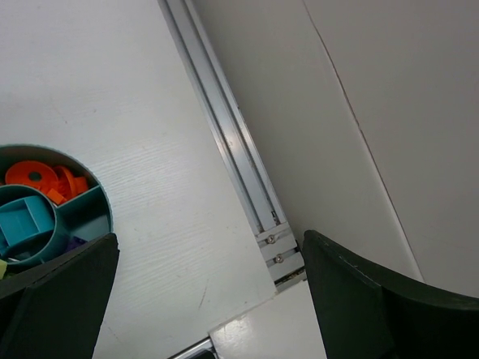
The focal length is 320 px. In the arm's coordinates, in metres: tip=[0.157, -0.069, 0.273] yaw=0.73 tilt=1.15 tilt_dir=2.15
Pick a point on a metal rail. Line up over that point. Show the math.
Metal rail: pixel (227, 154)
Going straight down, the gripper lands at: (149, 264)
Gap right in the image ≈ 0.104 m
Gap up in the image ≈ 0.157 m
Image right, in the arm's axes = (cos(yaw), sin(yaw)) = (cos(0.73), sin(0.73)) = (0.745, 0.667)
Image up, in the arm's axes = (-sin(yaw), cos(yaw)) = (-0.667, 0.745)
Move = gap right × image right + gap up × image up = 0.104 × (0.745, 0.667) + 0.157 × (-0.667, 0.745) = (-0.027, 0.186) m
New position = tip + move = (0.157, -0.069) + (-0.027, 0.186) = (0.130, 0.117) m
Length of the move = √((-0.027)² + 0.186²) = 0.188 m
Lined up before moving (within 0.02 m)? 0.188 ≥ 0.02, so no
